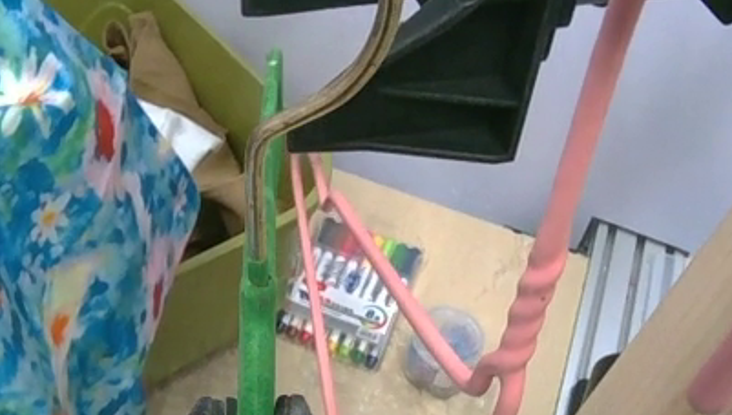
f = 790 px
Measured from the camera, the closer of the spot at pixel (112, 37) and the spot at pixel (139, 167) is the spot at pixel (139, 167).
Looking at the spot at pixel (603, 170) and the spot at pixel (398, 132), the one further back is the spot at pixel (603, 170).
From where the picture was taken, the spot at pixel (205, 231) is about 0.599 metres away.
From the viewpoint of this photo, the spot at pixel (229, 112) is 0.712 metres away.
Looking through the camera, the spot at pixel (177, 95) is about 0.738 metres away.
